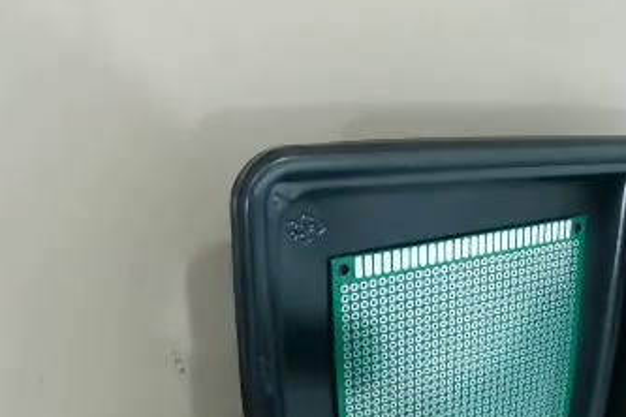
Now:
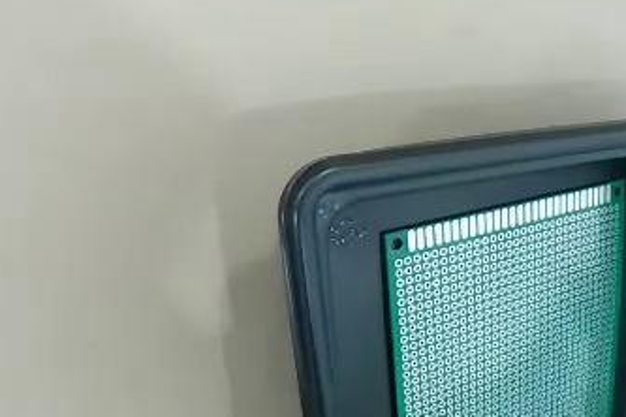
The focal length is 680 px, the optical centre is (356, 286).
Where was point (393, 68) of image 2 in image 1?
[127, 138]
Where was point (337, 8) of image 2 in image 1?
[56, 75]
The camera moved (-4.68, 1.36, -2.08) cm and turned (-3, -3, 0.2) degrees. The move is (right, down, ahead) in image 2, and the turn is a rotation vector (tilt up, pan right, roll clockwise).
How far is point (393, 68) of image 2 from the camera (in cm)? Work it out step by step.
Match in image 1: (127, 138)
Lens distortion: too large to triangulate
Depth ≈ 14.7 cm
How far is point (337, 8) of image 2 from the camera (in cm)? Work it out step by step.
Match in image 1: (56, 75)
Lens distortion: too large to triangulate
Depth ≈ 13.7 cm
